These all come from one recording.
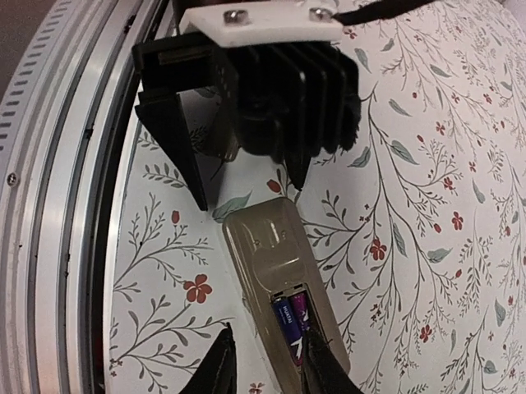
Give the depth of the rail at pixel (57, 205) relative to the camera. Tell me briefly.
It's about 16.4 centimetres away.
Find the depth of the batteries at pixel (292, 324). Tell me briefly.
15.1 centimetres or so.
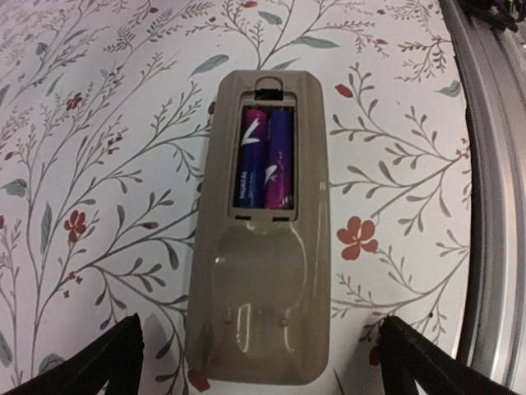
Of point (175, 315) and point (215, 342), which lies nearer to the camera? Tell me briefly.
Pretty sure it's point (215, 342).
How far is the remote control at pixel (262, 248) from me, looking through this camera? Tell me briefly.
Roughly 9.0 centimetres.
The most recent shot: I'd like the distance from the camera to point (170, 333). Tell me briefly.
Approximately 9.9 centimetres.
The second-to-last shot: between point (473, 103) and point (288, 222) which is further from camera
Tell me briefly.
I'd go with point (473, 103).
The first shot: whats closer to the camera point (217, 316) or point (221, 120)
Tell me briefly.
Closer: point (217, 316)
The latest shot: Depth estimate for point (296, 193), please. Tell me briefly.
It's about 9.8 centimetres away.
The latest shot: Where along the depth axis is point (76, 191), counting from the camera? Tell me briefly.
The depth is 12.5 centimetres.
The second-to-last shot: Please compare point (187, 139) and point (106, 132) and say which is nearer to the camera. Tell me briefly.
That's point (187, 139).
